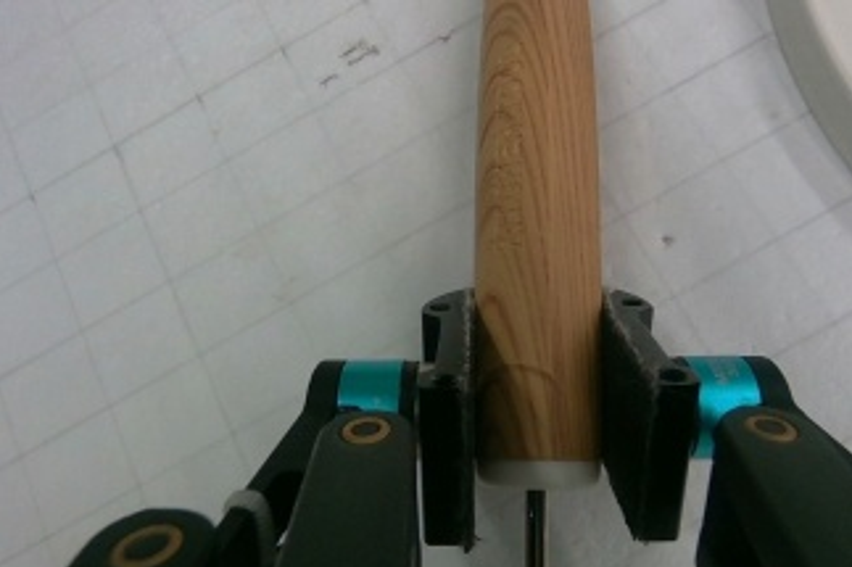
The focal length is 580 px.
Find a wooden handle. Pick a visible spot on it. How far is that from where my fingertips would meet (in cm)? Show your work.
Where the fingertips would meet: at (518, 348), depth ≈ 11.2 cm
Wooden handle: at (536, 164), depth ≈ 8.4 cm
Forward = object depth − fingertip depth = 8.4 − 11.2 = -2.8 cm
Right of the fingertips ≈ 0.0 cm
Down from the fingertips ≈ -2.8 cm
Straight-line distance = √(forward² + right² + down²) = √((-2.8)² + 0.0² + (-2.8)²) = 4.0 cm
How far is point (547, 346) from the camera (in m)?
0.077
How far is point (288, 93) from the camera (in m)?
0.136
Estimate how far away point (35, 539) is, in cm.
12.5
